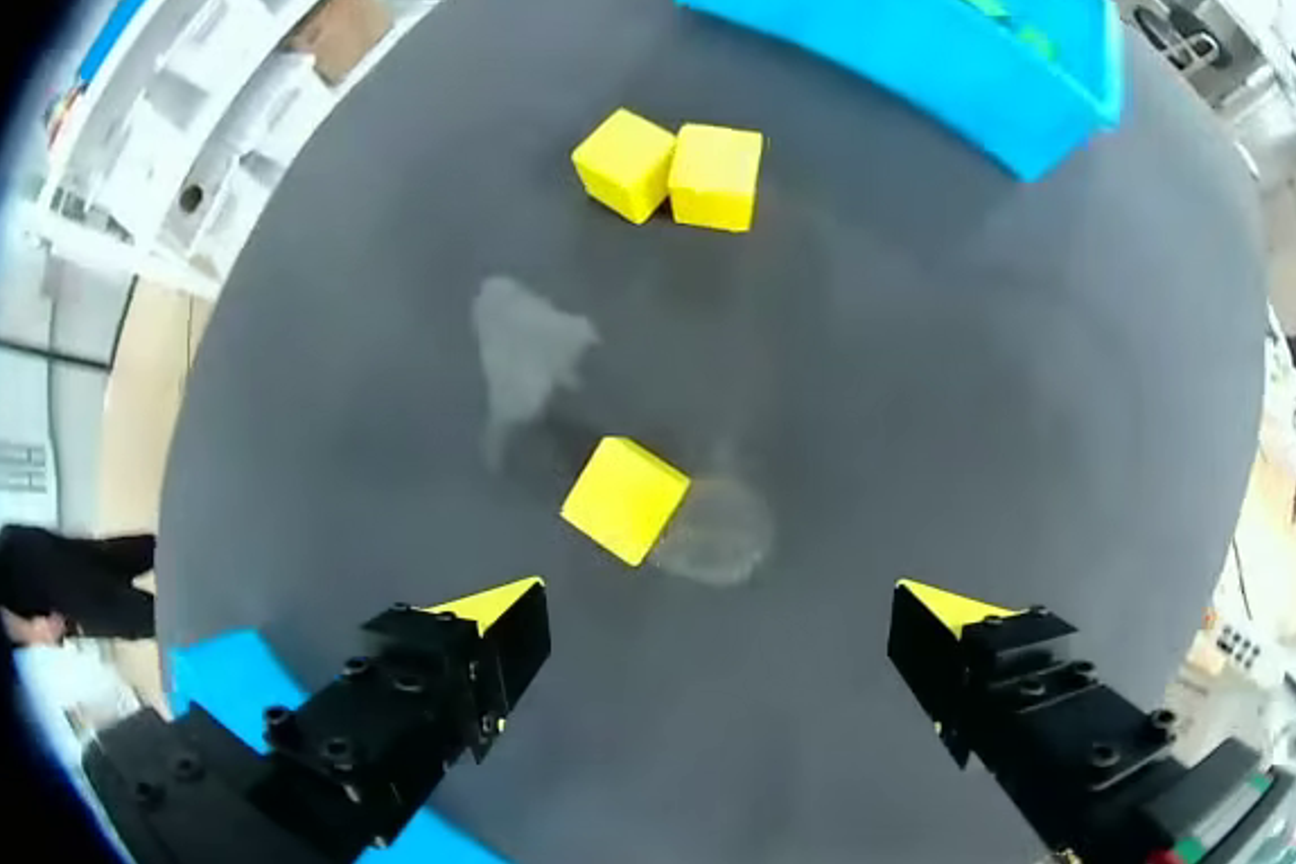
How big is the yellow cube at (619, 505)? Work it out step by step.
Physical span ≈ 3.3 cm
Edges: (597, 541), (652, 453)
Apparent span = sqrt((652 - 597)^2 + (541 - 453)^2) = 104 px
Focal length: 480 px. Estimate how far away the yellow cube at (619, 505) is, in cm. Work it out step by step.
Depth = focal length * physical span / apparent span = 480 * 3.3 / 104 = 15.2 cm
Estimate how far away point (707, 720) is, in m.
0.17
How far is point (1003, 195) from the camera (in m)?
0.19
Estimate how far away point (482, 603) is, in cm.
9.4
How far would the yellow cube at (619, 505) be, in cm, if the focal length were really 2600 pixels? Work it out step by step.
Depth = focal length * physical span / apparent span = 2600 * 3.3 / 104 = 82.5 cm
